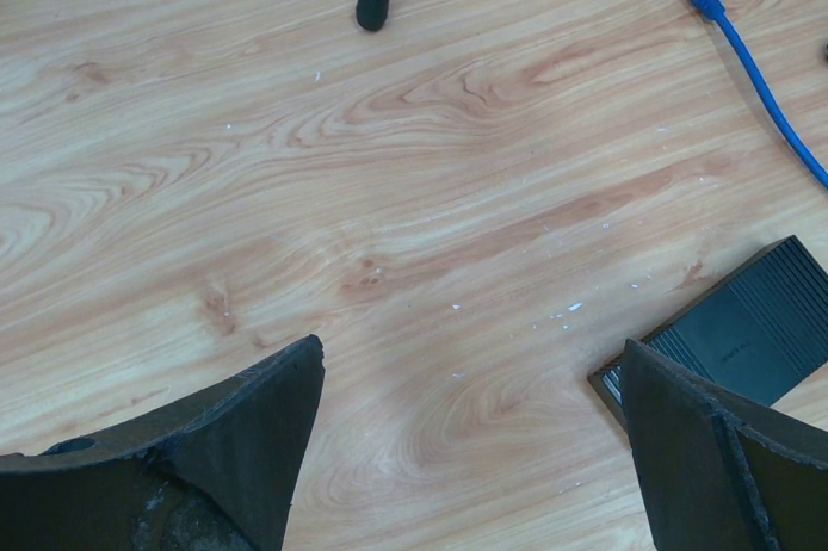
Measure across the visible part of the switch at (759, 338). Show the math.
True size ~ 6.7 cm
Edges: (716, 283), (795, 384)
Size in pixels = sqrt((795 - 716)**2 + (384 - 283)**2) = 128 px
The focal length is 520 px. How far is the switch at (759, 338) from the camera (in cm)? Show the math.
Depth = focal length * true size / size in pixels = 520 * 6.7 / 128 = 27.2 cm
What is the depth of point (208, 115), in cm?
32.5
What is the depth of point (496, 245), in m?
0.311
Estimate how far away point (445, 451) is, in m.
0.289
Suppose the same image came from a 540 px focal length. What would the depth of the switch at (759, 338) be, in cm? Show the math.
Depth = focal length * true size / size in pixels = 540 * 6.7 / 128 = 28.3 cm
